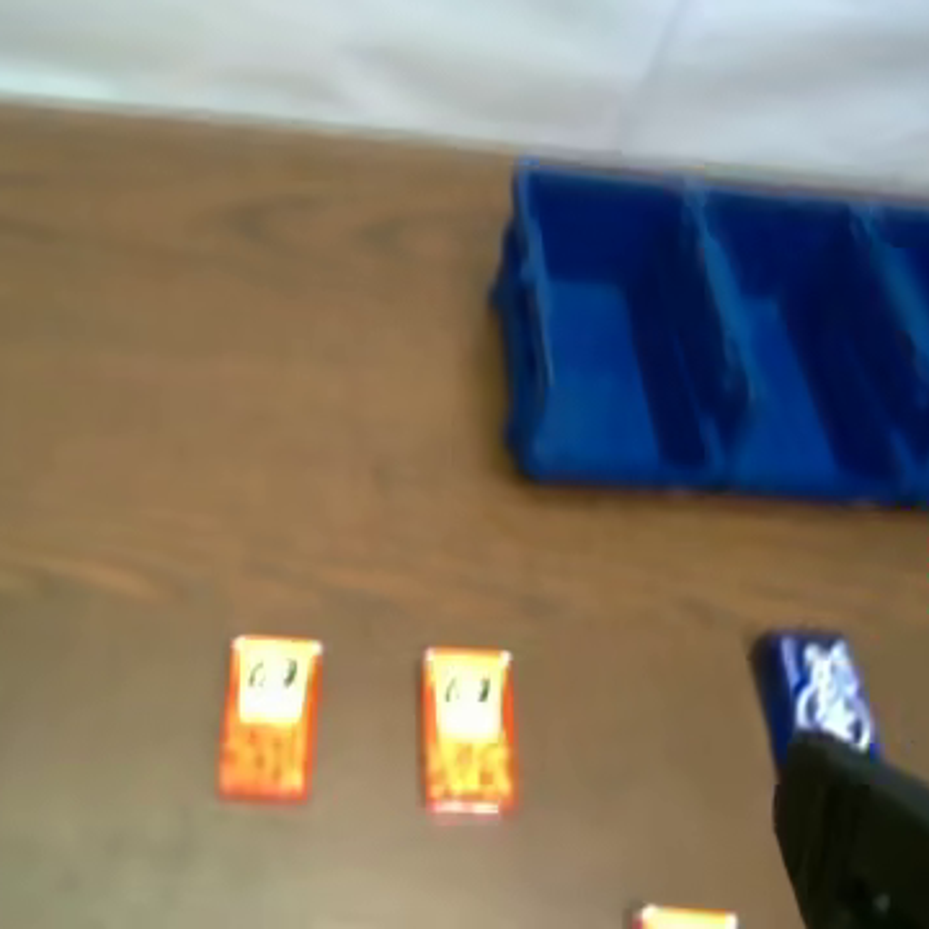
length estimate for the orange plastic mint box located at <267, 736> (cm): 6.5
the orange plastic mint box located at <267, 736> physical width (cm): 3.6
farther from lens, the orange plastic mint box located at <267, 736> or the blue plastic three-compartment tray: blue plastic three-compartment tray
